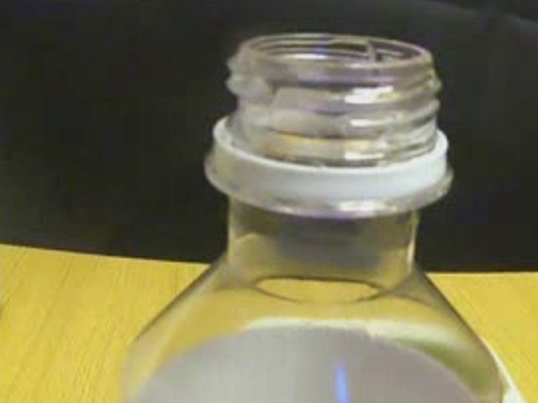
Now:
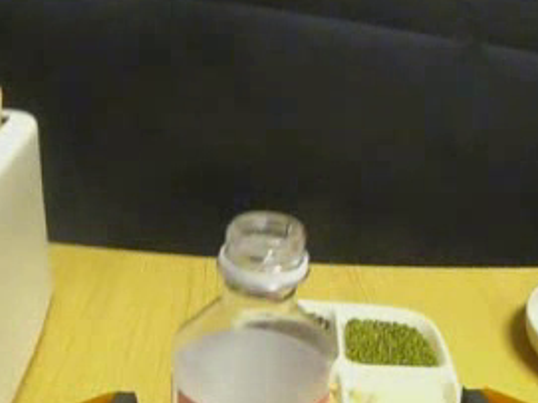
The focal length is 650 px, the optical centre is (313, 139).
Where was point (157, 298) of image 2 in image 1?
[132, 315]
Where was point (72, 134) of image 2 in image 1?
[42, 115]
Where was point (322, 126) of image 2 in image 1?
hidden
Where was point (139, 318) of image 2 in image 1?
[109, 341]
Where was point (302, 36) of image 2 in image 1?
[307, 1]
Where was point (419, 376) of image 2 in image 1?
out of view
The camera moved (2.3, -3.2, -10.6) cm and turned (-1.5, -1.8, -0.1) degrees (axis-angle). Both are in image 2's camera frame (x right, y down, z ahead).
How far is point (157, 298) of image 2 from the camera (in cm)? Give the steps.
Match in image 1: (132, 315)
Lens distortion: too large to triangulate
Depth by eye ≈ 50.6 cm
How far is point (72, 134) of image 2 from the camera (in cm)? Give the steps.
Match in image 1: (42, 115)
Lens distortion: too large to triangulate
Depth by eye ≈ 63.1 cm
